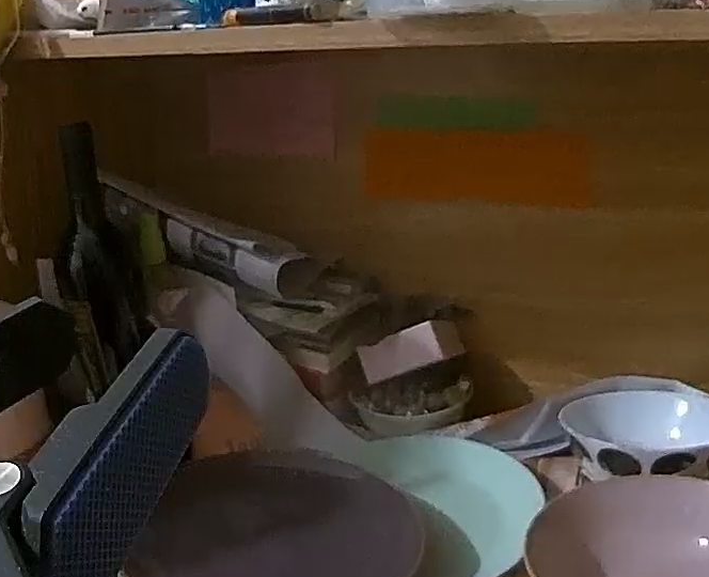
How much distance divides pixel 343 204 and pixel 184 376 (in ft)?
1.71

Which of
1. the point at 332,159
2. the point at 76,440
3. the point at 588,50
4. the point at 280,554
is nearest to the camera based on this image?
the point at 76,440

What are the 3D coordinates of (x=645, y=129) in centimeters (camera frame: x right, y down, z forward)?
(23.0, -12.2, 47.7)

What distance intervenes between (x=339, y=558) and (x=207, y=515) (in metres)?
0.10

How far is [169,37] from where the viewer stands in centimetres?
39.3

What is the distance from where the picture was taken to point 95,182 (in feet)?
1.59

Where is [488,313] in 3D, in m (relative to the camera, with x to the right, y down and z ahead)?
(0.120, 0.024, 0.591)

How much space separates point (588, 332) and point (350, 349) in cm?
20.7

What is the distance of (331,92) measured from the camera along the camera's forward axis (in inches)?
23.31

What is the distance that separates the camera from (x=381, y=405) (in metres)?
0.56

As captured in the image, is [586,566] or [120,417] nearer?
[120,417]

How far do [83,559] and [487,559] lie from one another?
37.9 cm

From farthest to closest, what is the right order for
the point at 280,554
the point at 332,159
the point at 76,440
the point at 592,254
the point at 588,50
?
the point at 332,159
the point at 592,254
the point at 588,50
the point at 280,554
the point at 76,440

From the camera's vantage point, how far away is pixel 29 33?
0.46m

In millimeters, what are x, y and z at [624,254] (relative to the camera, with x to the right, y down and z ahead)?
(223, -24, 519)

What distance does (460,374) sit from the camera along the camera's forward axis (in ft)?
1.90

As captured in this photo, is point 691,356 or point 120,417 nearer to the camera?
point 120,417

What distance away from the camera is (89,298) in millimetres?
482

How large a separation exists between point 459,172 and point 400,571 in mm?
338

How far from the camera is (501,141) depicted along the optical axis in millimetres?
536

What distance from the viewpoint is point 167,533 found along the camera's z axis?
0.41 meters

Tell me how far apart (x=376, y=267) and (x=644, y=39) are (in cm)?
38.6
